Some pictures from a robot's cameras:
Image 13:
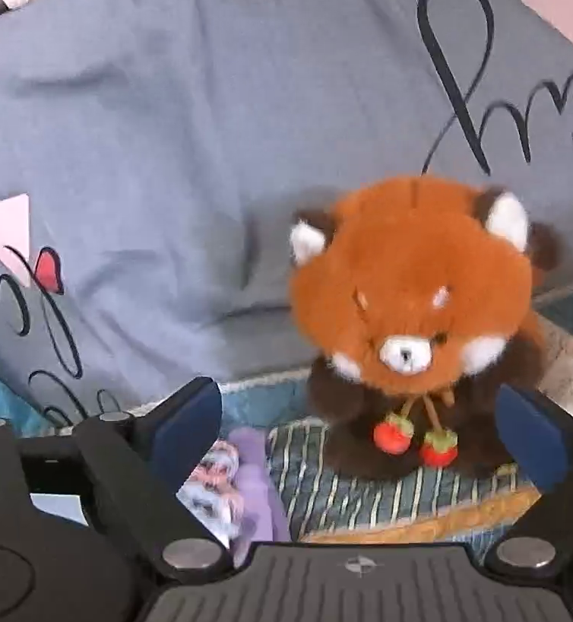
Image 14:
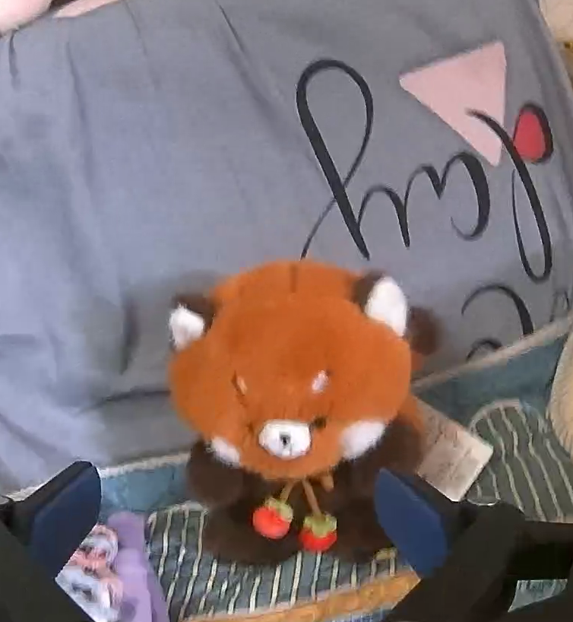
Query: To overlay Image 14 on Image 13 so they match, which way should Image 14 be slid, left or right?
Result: right
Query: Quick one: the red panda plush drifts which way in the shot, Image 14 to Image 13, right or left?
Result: right
